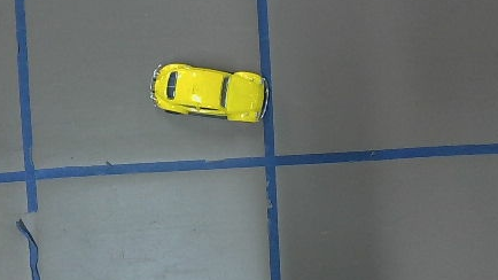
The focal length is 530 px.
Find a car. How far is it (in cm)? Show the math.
Location: (185, 88)
Edge pixels: (150, 85), (268, 99)
Size in pixels = √((268 − 150)² + (99 − 85)²) = 119 px
Actual size ≈ 11.3 cm
Distance = focal length × actual size / size in pixels = 530 × 11.3 / 119 = 50.3 cm
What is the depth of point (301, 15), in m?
0.524
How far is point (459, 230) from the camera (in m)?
0.525
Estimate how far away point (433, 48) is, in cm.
52.1
